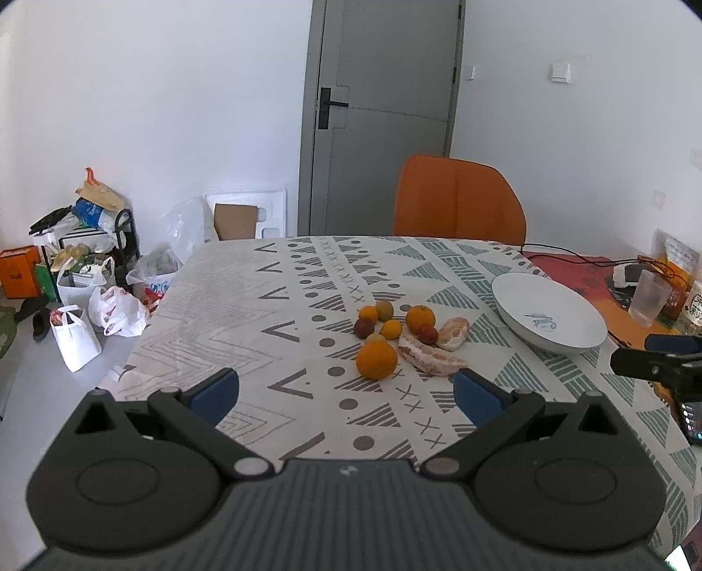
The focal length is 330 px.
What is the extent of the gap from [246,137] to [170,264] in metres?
0.794

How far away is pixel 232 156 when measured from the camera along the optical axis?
1578 mm

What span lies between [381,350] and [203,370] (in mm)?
190

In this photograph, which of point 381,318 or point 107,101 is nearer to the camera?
point 381,318

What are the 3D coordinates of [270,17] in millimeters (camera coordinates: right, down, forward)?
(-405, -1440, 1212)

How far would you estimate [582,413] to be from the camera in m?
0.068

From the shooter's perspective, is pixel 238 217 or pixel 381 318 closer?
pixel 381 318

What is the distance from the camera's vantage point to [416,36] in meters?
1.395

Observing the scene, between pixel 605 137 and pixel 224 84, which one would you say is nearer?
pixel 605 137

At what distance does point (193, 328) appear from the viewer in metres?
0.372

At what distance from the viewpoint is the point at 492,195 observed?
3.125 feet

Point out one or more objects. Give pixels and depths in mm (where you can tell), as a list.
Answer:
- large orange (376,359): 322 mm
- patterned cloth (281,308): 427 mm
- plastic cup (650,297)
- orange chair (459,198): 962 mm
- white plate (549,316): 459 mm

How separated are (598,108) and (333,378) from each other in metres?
1.216

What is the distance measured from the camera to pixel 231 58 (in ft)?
4.244

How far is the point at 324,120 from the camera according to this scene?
157.8cm

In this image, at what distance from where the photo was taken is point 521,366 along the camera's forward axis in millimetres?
364

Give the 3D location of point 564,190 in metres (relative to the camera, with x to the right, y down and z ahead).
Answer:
(0.824, -0.392, 1.004)

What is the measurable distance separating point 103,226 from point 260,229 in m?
0.916
